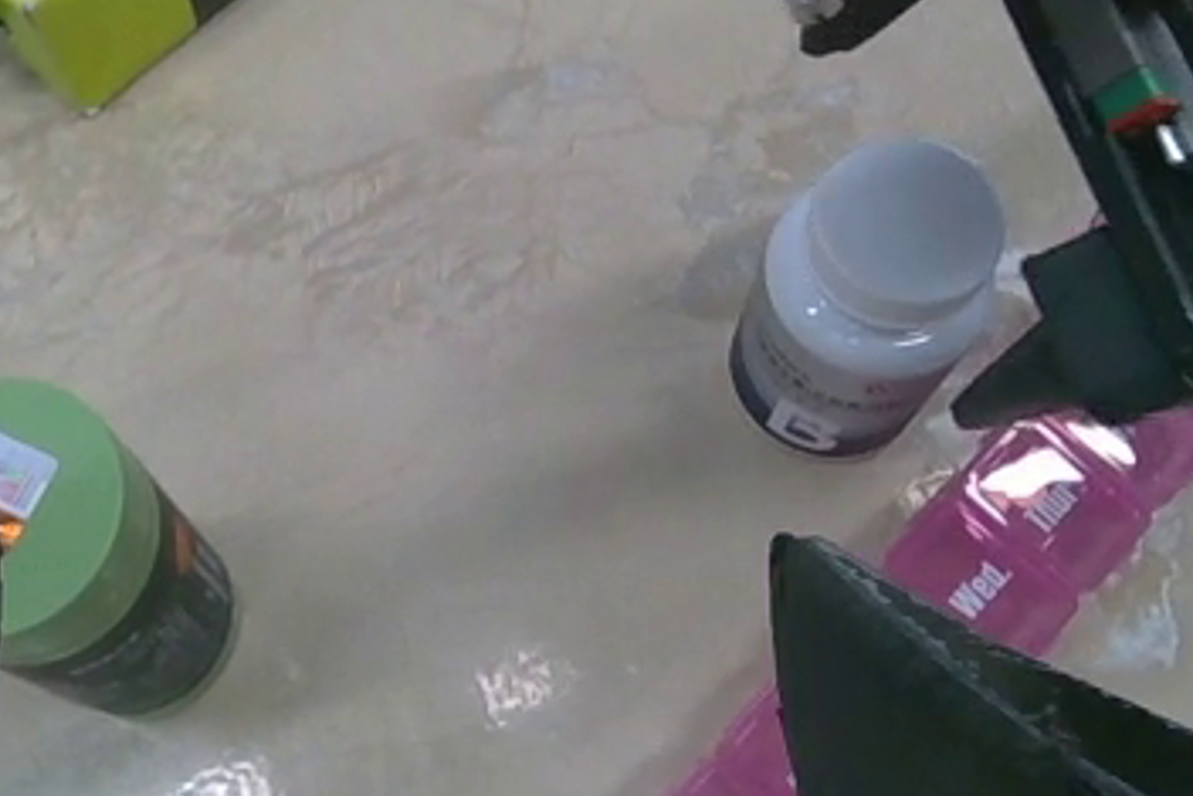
Question: If only the right half of the picture were blacked out, would the green-lidded bottle seen at 116,597 be mostly blacked out too?
[A] no
[B] yes
Answer: A

Question: Which word wrongly describes where the green-lidded bottle seen at 116,597 is relative to the small white-capped bottle seen at 872,299, right or left?
[A] right
[B] left
Answer: A

